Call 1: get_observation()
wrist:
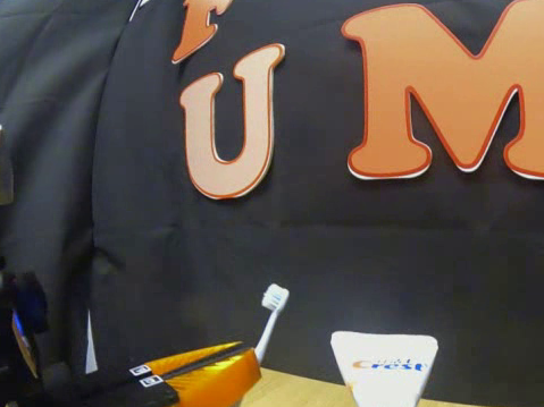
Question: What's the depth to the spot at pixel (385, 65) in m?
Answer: 0.461 m

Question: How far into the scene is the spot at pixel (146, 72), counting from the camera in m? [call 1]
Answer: 0.851 m

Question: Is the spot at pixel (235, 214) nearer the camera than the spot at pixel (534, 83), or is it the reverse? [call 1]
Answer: the spot at pixel (534, 83)

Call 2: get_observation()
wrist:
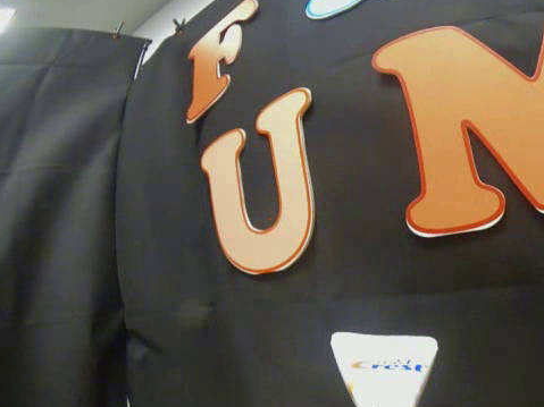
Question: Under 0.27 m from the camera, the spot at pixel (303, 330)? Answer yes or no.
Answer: no

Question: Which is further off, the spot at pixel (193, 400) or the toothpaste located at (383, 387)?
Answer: the spot at pixel (193, 400)

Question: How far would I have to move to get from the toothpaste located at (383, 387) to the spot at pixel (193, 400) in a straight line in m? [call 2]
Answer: 0.701 m

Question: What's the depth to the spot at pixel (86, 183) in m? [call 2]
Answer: 0.826 m

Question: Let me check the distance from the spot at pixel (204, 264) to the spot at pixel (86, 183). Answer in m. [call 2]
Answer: 0.407 m

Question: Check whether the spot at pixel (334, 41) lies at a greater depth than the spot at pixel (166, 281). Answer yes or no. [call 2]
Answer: no

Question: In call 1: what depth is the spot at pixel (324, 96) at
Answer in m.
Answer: 0.530 m

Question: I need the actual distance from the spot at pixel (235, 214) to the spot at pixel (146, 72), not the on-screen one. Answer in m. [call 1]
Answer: 0.536 m

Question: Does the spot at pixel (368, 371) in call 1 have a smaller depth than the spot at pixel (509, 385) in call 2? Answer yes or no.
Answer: yes

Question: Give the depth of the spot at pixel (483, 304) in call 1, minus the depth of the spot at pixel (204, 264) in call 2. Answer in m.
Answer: -0.332 m

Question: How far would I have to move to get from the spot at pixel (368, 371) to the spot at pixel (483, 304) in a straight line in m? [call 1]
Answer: 0.339 m

